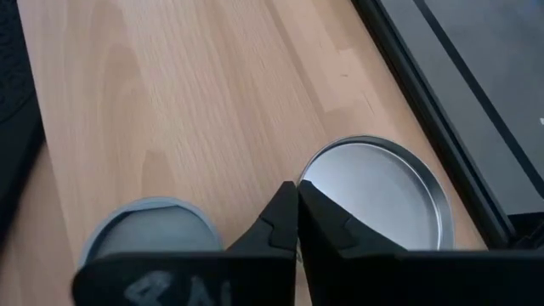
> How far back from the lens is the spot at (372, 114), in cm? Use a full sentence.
Looking through the camera, the spot at (372, 114) is about 29.9 cm away.
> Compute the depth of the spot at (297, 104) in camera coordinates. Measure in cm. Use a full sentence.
The spot at (297, 104) is at a depth of 23.5 cm.
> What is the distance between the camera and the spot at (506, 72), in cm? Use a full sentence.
The z-distance from the camera to the spot at (506, 72) is 160.7 cm.
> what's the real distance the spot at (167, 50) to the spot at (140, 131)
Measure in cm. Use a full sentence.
In the real scene, the spot at (167, 50) and the spot at (140, 131) are separated by 7.5 cm, point to point.
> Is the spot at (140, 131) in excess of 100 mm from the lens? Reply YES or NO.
YES
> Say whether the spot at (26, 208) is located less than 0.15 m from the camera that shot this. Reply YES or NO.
NO
